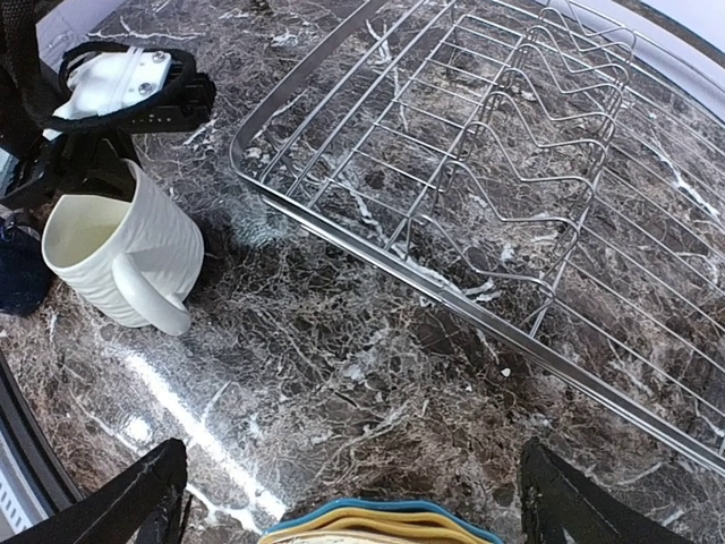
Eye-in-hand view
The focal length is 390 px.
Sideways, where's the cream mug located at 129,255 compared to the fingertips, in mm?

Maybe 134 mm to the left.

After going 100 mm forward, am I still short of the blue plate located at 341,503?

No

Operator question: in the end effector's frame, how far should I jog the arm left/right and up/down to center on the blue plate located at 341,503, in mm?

The gripper should go 7 mm to the left and 120 mm down.

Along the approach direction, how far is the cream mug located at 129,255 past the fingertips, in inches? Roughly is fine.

Looks like 5 in.

